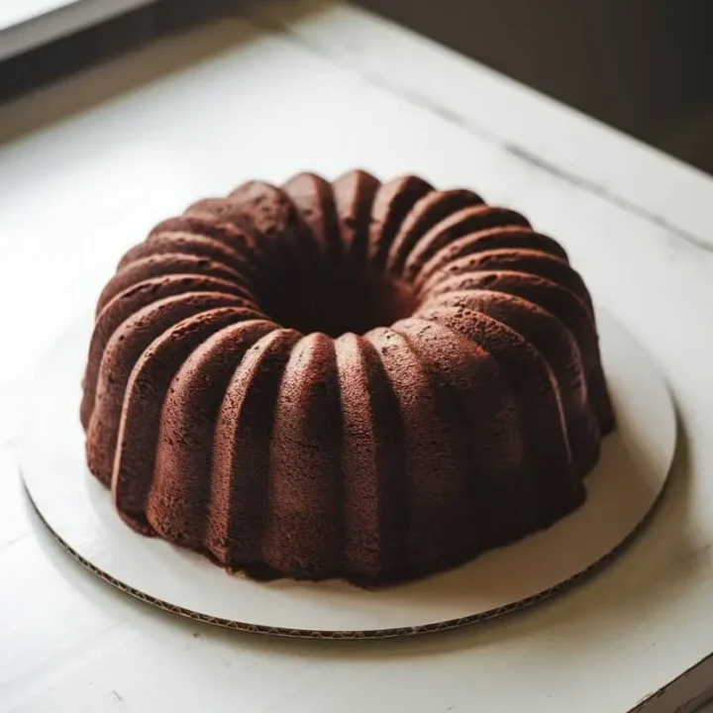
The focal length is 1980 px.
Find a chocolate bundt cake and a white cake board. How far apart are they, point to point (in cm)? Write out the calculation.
Chocolate bundt cake: pixel (343, 380), depth ≈ 87.1 cm
White cake board: pixel (348, 603), depth ≈ 86.8 cm
Offset across the image ≈ 9.7 cm
Depth offset = 87.1 − 86.8 = 0.3 cm
Distance = √(offset across the image² + depth offset²) = √(9.7² + 0.3²) = 9.7 cm
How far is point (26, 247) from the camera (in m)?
1.135
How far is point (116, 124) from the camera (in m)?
1.263
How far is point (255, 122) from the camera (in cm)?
127.0
